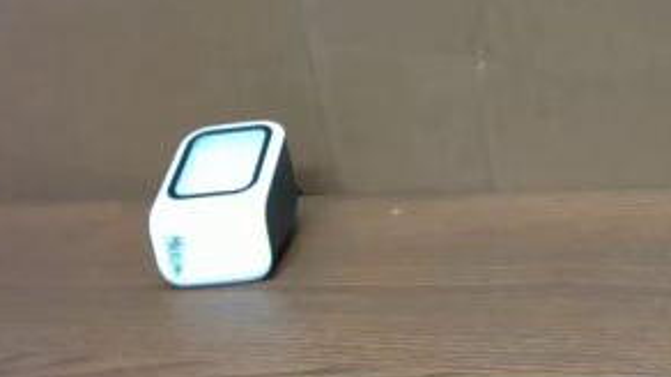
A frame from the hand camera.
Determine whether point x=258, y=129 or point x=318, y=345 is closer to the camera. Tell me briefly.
Point x=318, y=345, by the look of it.
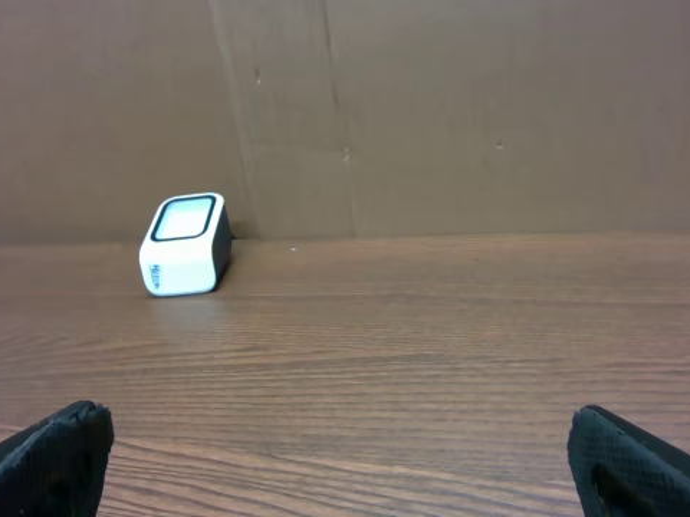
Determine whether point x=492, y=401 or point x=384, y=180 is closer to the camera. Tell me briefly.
Point x=492, y=401, by the look of it.
